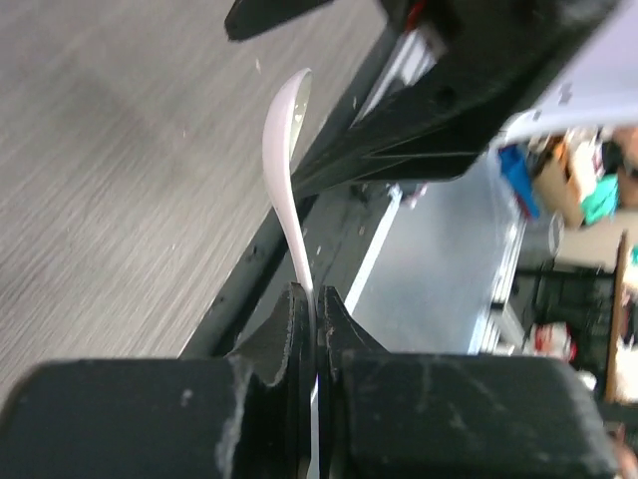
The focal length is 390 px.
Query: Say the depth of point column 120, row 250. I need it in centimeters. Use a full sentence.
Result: The range from the camera to point column 120, row 250 is 28.5 centimeters.
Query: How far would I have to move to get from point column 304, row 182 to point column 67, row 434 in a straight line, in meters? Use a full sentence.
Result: Between point column 304, row 182 and point column 67, row 434, the distance is 0.146 meters.
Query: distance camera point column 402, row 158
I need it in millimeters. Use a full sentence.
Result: The depth of point column 402, row 158 is 165 millimeters.
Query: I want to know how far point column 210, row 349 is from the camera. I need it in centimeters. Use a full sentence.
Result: The z-distance from the camera to point column 210, row 349 is 34.6 centimeters.
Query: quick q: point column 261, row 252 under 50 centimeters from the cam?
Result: yes
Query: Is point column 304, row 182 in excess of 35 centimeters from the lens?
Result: no
